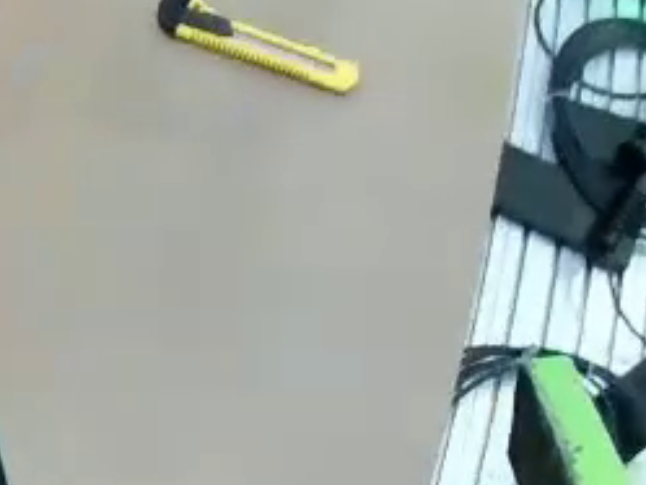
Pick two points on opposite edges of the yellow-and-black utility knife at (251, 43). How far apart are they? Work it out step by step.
Real size ≈ 14.1 cm
Opposite edges: (159, 3), (349, 87)
Size in the image = √((349 - 159)² + (87 - 3)²) = 208 px
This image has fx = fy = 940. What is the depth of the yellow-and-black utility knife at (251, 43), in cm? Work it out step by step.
Distance = focal length · real size / size in the image = 940 · 14.1 / 208 = 63.7 cm
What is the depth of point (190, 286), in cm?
55.2
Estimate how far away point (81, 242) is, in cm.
56.3
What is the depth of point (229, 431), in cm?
50.8
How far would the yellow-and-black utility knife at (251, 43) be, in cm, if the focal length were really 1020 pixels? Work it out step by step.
Distance = focal length · real size / size in the image = 1020 · 14.1 / 208 = 69.1 cm
